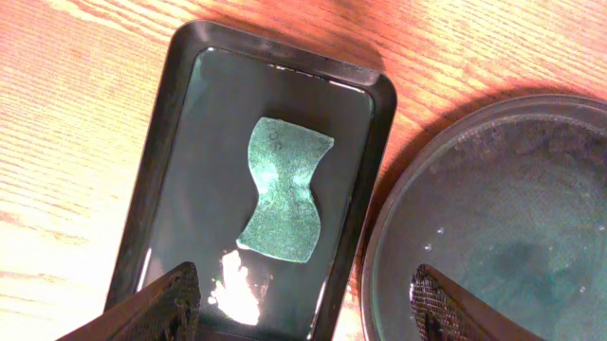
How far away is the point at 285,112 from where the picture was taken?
0.937ft

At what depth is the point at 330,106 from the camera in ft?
0.947

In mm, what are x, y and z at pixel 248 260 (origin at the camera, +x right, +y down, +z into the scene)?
(-53, 84, 289)

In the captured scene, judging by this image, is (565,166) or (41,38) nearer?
(41,38)

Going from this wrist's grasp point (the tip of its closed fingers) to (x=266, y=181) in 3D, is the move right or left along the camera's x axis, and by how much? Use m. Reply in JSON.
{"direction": "left", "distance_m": 0.033}

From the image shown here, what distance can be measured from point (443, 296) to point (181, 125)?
0.853ft

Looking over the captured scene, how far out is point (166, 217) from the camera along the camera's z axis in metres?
0.281

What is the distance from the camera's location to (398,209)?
29.6 centimetres

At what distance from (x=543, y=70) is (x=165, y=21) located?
1.213 feet

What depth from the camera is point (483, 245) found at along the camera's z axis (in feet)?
1.003

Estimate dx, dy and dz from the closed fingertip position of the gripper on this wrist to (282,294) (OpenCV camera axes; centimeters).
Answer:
(-2.2, 8.4, 19.8)

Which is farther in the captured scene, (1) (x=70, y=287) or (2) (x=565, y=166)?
(2) (x=565, y=166)

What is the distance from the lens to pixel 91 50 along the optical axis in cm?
27.3

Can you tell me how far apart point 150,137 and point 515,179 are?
34.0cm

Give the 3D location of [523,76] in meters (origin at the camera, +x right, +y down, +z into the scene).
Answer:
(0.217, -0.095, 0.305)

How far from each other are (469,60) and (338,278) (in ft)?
0.806

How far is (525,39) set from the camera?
303mm

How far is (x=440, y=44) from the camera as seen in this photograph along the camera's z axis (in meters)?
0.297

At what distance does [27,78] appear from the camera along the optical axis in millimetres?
270

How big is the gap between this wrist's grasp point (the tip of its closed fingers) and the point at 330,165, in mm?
202

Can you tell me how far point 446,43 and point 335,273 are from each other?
0.247 meters

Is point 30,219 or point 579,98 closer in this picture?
point 30,219

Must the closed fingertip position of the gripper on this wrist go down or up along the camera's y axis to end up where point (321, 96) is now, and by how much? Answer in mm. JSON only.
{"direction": "up", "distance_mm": 104}

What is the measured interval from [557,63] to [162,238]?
0.422 metres

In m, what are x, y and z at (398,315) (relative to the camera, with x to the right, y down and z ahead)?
(0.092, 0.143, 0.303)
